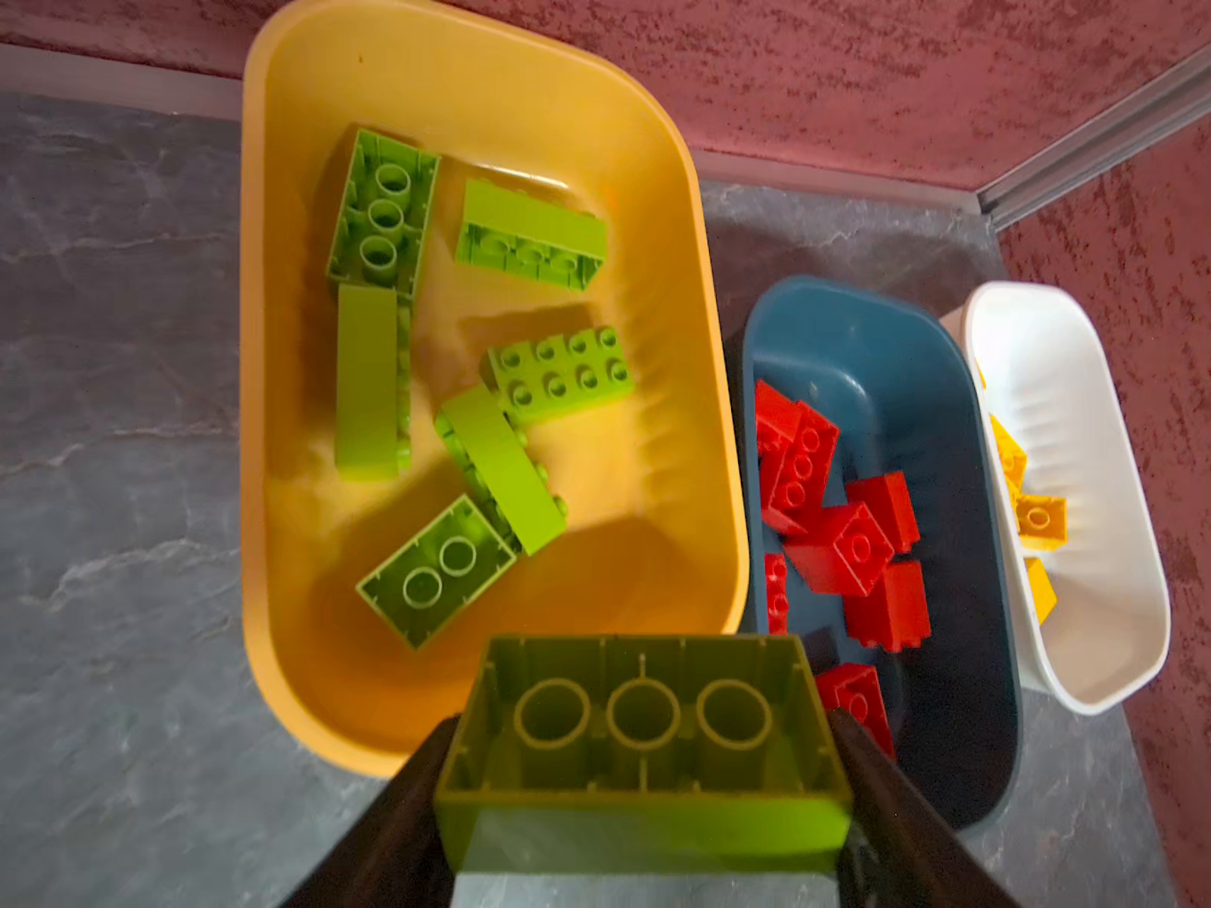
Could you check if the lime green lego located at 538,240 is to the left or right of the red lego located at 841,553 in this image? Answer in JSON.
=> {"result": "left"}
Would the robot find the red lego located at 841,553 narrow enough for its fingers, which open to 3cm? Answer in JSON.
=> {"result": false}
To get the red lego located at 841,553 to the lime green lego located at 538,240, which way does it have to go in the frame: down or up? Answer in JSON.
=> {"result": "up"}
